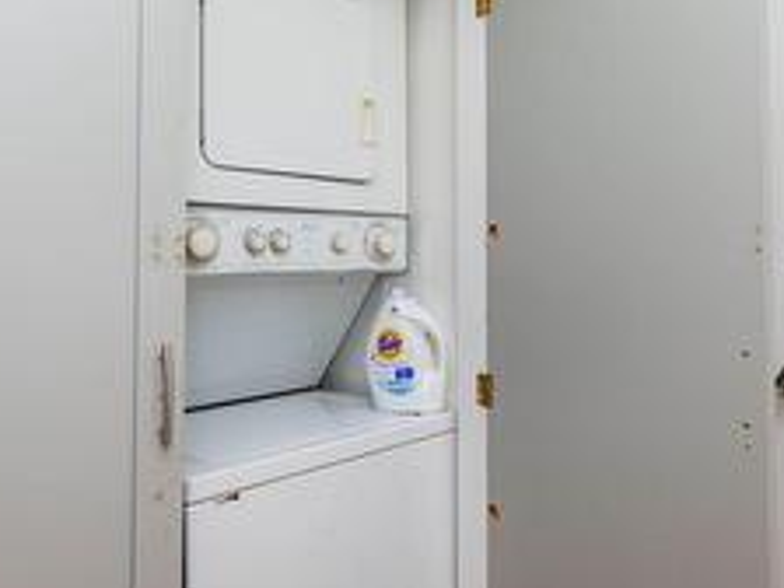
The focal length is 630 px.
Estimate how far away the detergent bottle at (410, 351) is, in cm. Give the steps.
Opposite edges: (403, 288), (403, 414)
Actual span ≈ 34.8 cm
Span in pixels = 414 − 288 = 126 px
Distance from the camera = focal length × actual span / span in pixels = 630 × 34.8 / 126 = 174.0 cm
